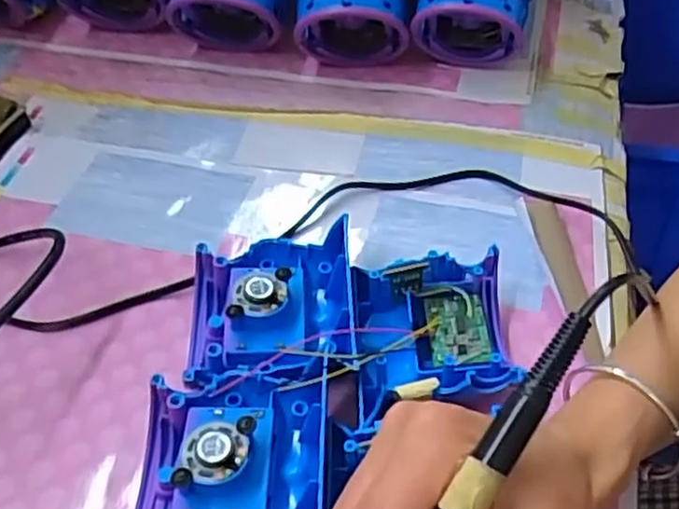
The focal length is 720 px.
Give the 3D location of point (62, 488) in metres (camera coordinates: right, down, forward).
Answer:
(-0.123, 0.106, 0.356)

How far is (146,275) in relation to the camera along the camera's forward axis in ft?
1.435

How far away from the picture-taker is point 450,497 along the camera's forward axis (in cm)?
22.1

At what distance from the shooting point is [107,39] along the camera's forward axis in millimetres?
598

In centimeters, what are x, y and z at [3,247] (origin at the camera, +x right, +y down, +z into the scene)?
(-18.8, -0.4, 45.1)

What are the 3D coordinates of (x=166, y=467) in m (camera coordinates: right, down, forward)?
(-0.074, 0.094, 0.336)

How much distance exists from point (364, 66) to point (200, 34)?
0.413ft

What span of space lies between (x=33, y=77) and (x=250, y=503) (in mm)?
394

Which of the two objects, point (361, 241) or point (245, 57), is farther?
point (245, 57)

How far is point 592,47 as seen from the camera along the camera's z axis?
1.839 feet

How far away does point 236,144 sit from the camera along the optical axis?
0.501 metres

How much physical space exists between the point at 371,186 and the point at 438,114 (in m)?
0.090

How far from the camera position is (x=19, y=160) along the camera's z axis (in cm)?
49.8

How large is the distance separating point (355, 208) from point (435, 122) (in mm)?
97

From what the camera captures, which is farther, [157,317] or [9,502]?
[157,317]

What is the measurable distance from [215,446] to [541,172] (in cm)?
26.8

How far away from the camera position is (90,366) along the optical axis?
0.398m

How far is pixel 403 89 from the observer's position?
21.06 inches

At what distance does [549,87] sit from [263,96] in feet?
0.696

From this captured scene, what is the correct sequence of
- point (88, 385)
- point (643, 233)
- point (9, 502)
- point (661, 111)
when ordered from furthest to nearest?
point (661, 111) → point (643, 233) → point (88, 385) → point (9, 502)

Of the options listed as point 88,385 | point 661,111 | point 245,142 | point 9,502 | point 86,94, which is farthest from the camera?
point 661,111

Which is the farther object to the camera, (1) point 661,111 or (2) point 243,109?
(1) point 661,111

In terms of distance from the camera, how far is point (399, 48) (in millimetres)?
536
